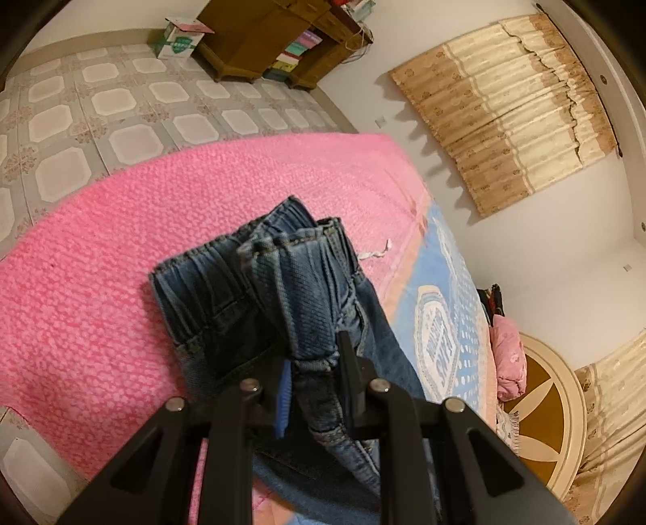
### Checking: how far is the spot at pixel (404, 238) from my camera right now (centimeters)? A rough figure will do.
54 centimeters

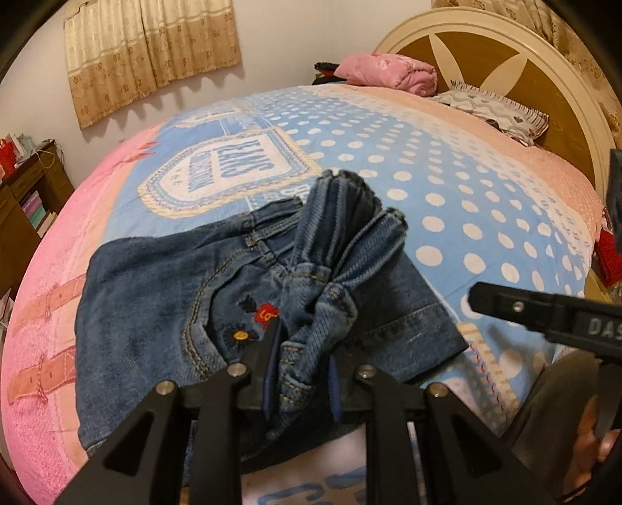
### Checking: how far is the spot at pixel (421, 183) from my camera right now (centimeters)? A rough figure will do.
34 centimeters

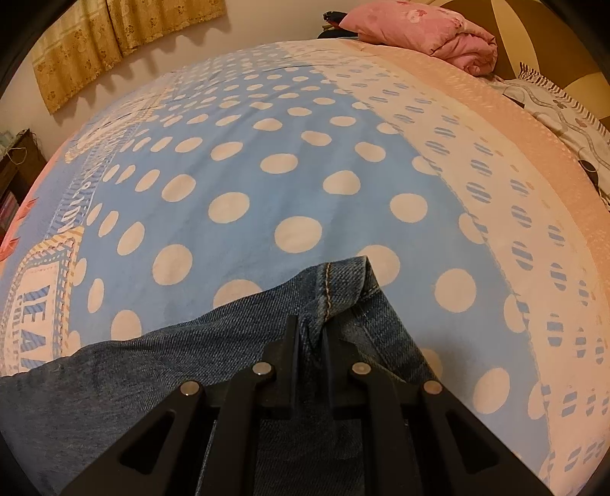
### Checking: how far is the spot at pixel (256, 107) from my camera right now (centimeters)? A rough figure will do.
27 centimeters

